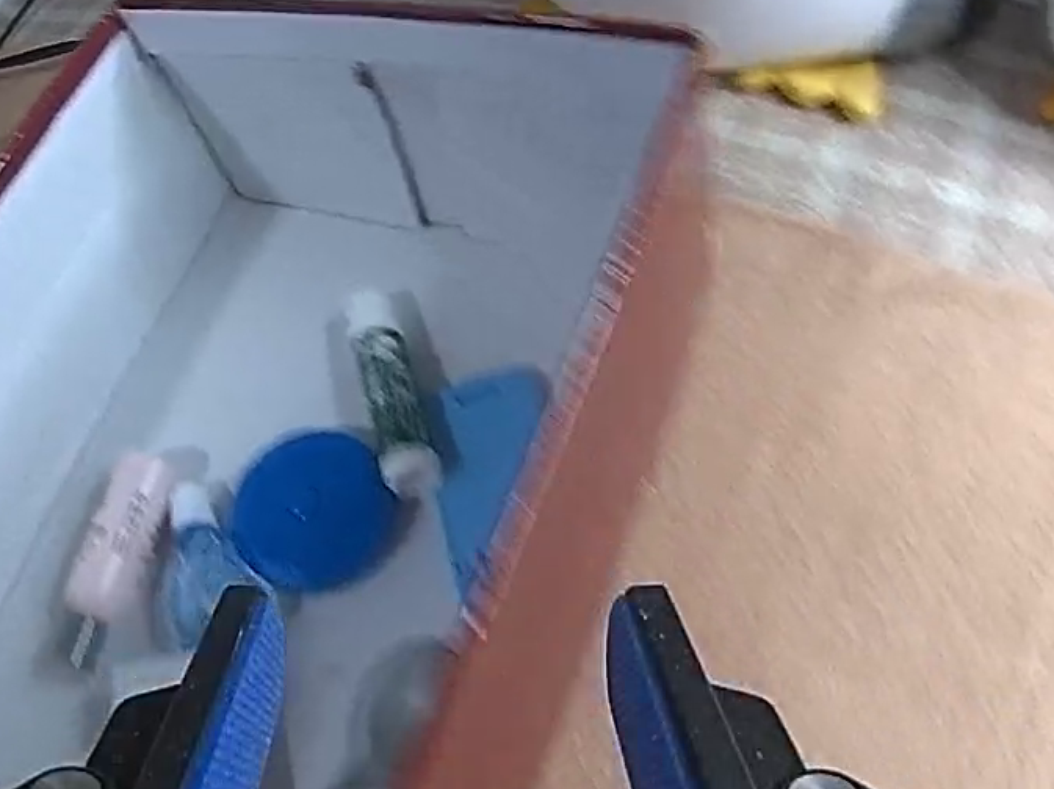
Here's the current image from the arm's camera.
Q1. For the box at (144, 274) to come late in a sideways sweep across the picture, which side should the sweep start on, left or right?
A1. right

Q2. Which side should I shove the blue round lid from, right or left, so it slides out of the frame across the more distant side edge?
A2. left

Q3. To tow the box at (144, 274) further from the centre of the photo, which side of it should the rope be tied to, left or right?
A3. left

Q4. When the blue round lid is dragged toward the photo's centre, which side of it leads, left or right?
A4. right

